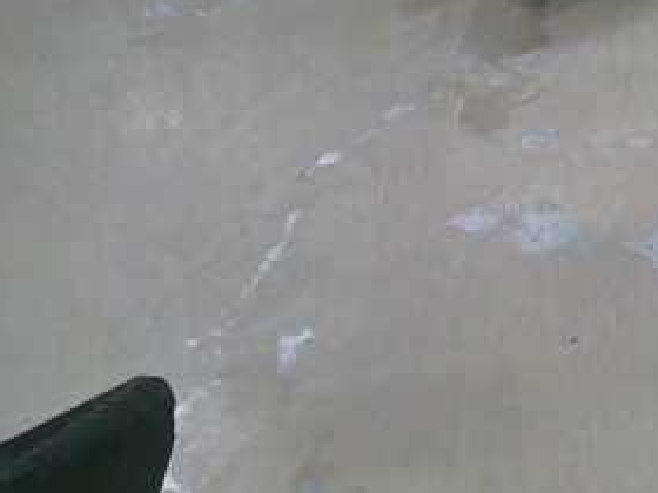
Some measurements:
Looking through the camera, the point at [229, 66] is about 25.5 cm away.
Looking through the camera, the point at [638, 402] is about 23.4 cm away.
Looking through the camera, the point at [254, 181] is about 25.0 cm away.
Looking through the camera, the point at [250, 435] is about 24.1 cm away.
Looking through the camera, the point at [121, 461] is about 13.4 cm away.
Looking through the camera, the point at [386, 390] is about 24.0 cm away.
